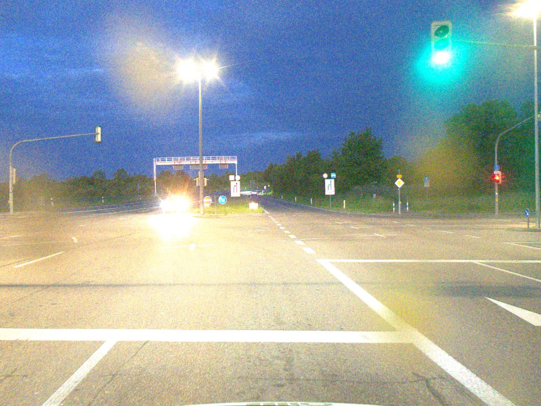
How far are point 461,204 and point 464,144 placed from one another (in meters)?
12.0

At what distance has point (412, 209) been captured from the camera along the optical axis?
5196 cm

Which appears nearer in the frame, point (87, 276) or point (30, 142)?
point (87, 276)

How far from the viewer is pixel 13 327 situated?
255 inches

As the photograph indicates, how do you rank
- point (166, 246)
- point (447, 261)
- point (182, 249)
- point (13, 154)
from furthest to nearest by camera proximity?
point (13, 154), point (166, 246), point (182, 249), point (447, 261)

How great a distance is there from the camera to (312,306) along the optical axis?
25.6 feet

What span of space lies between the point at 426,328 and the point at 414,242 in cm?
1312

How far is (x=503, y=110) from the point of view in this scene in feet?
187

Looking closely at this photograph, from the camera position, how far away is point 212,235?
22.4 metres

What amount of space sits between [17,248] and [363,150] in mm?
57672

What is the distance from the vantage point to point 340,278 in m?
10.5

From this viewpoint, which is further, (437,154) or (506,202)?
(437,154)

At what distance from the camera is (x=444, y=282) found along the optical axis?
400 inches

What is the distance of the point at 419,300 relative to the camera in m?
8.31

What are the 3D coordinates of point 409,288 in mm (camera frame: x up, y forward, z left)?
(-1400, 9402, -2376)

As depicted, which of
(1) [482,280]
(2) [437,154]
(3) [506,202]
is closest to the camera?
(1) [482,280]

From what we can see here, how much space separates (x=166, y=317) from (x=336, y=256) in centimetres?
810

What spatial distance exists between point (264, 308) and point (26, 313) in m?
3.20

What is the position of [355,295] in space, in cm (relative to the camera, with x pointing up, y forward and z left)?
(-140, 872, -134)

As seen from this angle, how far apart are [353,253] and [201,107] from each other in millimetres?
30423

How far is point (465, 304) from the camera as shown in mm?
8056

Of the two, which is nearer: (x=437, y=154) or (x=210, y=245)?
(x=210, y=245)

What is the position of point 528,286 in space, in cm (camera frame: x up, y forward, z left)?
(-141, 977, -458)
